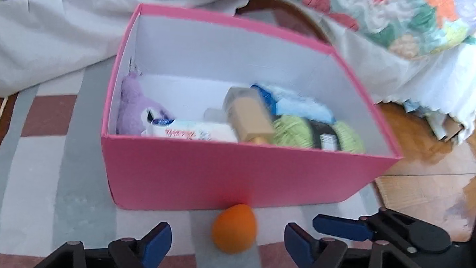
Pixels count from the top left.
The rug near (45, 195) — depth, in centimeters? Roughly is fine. 20 cm
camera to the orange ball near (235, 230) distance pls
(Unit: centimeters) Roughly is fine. 21 cm
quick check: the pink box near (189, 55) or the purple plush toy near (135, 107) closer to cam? the purple plush toy
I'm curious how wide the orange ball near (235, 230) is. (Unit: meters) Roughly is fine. 0.04 m
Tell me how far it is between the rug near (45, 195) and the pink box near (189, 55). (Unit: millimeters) 250 mm
